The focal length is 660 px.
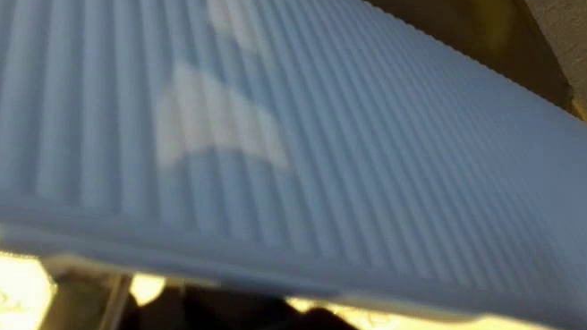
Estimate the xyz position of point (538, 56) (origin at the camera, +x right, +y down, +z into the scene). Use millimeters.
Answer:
(132, -59, 345)

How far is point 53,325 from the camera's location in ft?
0.35

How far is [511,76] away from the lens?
1.114 feet

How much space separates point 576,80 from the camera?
138.1 centimetres

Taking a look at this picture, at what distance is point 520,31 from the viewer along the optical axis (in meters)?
0.33

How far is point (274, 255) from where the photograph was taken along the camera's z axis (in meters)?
0.11

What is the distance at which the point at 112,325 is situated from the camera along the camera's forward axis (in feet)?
0.34

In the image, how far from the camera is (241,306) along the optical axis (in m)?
0.11

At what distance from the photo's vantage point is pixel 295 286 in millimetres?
107

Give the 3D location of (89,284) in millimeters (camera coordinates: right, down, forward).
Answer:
(-33, 20, 111)

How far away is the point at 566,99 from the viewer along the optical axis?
38.2cm
